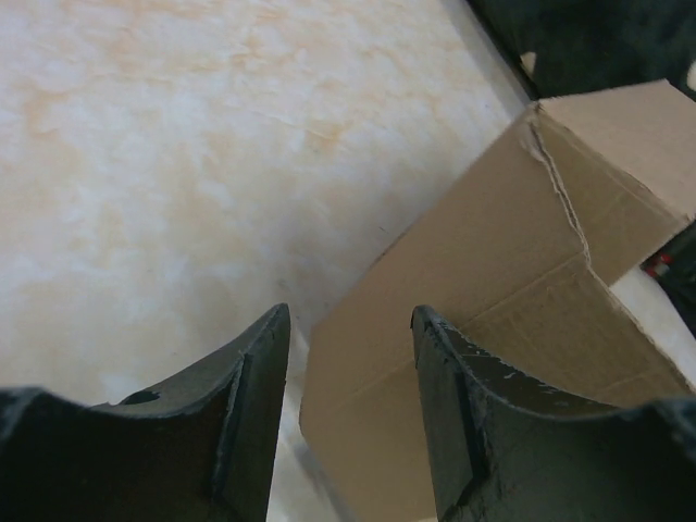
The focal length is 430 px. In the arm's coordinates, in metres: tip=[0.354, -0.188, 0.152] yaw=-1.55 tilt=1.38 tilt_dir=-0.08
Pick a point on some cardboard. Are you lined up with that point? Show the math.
Cardboard: at (585, 185)
Where the gripper would land if it went straight down: (256, 386)
Offset right in the picture ≈ 0.050 m
Offset up in the picture ≈ 0.030 m
Picture right, in the arm's axes = (cos(yaw), sin(yaw)) = (cos(-1.55), sin(-1.55)) = (0.021, -1.000)
Picture up, in the arm's axes = (-sin(yaw), cos(yaw)) = (1.000, 0.021)
Move = offset right × picture right + offset up × picture up = 0.050 × (0.021, -1.000) + 0.030 × (1.000, 0.021) = (0.031, -0.049) m
New position = tip + move = (0.354, -0.188) + (0.031, -0.049) = (0.385, -0.237) m
Length of the move = √(0.031² + (-0.049)²) = 0.058 m
Lined up (within 0.02 m)? 0.058 ≥ 0.02, so no
